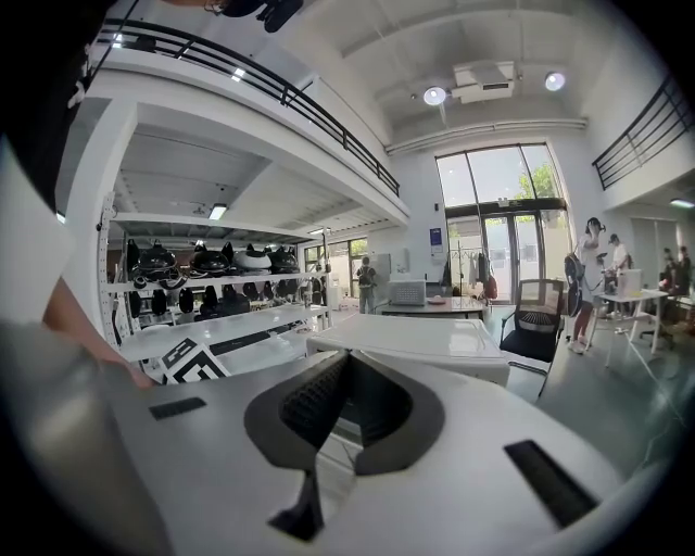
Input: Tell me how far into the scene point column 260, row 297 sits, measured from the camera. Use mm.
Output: That's 1911 mm.
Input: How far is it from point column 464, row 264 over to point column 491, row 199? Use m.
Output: roughly 1.971 m
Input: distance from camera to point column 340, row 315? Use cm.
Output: That's 513.5 cm.
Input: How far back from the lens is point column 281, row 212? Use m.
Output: Approximately 3.626 m.
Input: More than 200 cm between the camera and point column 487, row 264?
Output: yes
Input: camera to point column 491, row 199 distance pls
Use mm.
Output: 3405 mm from the camera.
